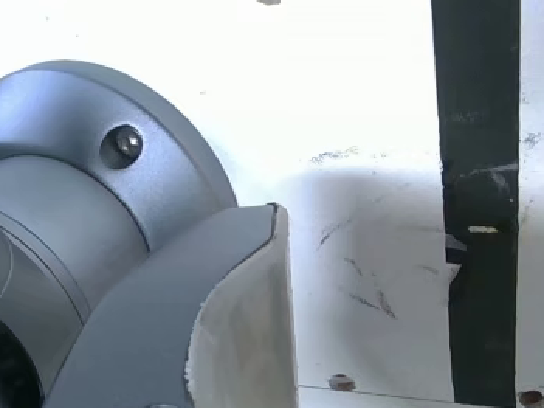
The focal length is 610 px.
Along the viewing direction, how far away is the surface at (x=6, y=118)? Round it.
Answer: 19 centimetres.
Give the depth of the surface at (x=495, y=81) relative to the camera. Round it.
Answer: 16 centimetres.
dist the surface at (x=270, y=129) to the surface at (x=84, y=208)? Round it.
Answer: 6 centimetres.
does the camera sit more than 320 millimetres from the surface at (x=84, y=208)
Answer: No.
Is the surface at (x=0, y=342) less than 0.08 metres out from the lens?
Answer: No.
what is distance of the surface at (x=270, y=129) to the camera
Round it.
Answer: 18 centimetres.
